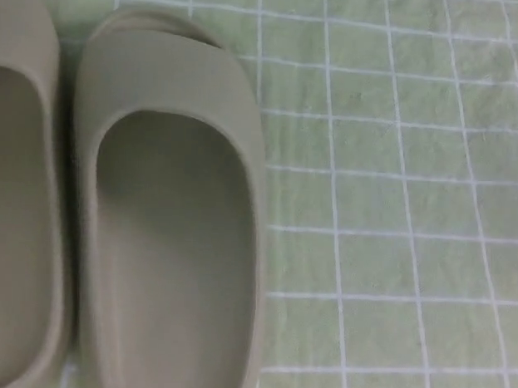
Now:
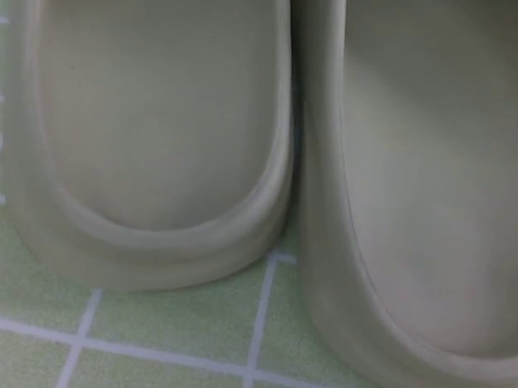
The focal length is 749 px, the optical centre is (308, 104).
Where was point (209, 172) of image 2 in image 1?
[12, 331]
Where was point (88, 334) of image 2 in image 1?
out of view
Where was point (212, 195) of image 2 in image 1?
[15, 351]
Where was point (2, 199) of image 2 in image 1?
out of view
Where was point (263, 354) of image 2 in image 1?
out of view
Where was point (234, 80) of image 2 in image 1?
[25, 249]
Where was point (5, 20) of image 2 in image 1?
out of view
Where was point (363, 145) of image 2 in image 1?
[119, 283]
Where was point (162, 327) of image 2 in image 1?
out of view
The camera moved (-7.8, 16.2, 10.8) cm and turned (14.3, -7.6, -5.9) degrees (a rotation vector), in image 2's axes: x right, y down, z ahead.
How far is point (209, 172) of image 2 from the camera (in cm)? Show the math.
Same point in image 1: (12, 331)
Lens distortion: small
Corrected for the turn = (12, 331) rotated by (-14.3, 7.6, 5.9) degrees = (64, 509)
Parallax in y = 509 - 172 = 337 px
Pixels from centre = 509 - 104 = 405 px
Depth = (focal length · move down - pixels from centre · move ahead) / parallax = (749 · 16.2 - 405 · 10.8) / 337 = (12133.8 - 4374) / 337 = 7759.8 / 337 = 23.0 cm
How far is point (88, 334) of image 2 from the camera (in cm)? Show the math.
Same point in image 1: out of view, so can't triangulate
Depth by eye ≈ 20.9 cm
